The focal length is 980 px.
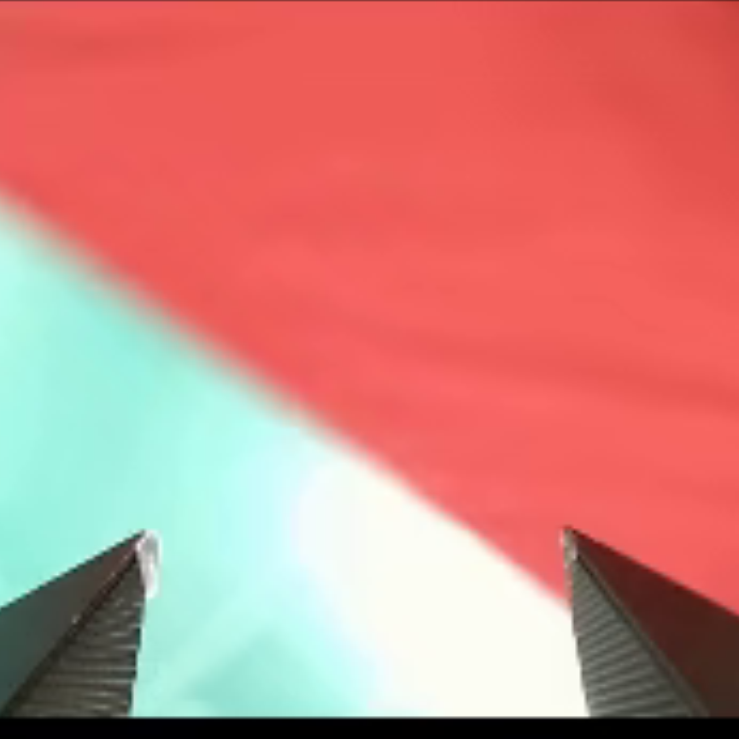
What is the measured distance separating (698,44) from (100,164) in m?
0.222

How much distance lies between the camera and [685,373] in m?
0.345

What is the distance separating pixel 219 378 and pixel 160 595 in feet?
0.332

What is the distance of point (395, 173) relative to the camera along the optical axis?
36.3cm

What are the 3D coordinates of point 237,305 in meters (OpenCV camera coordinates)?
(-0.052, -0.025, 0.384)

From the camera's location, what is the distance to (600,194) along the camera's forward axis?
346 mm

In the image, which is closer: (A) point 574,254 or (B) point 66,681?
(B) point 66,681

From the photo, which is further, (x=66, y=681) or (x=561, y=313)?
(x=561, y=313)

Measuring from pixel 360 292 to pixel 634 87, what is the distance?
0.383 feet

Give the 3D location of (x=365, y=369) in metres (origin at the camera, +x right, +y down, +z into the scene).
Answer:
(-0.002, 0.000, 0.375)

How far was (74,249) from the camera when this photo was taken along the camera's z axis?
0.397m

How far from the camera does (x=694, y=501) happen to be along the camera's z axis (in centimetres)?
35.0

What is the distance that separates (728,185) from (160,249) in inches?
8.20

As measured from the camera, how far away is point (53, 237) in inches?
15.69

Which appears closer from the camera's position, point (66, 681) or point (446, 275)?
point (66, 681)

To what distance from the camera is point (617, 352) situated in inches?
13.80

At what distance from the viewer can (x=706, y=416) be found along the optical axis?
345 mm

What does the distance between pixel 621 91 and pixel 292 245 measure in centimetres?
12.7

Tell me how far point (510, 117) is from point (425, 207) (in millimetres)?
42

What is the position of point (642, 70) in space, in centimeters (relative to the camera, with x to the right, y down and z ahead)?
(9.1, -9.9, 33.9)

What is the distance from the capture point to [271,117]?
0.371 meters
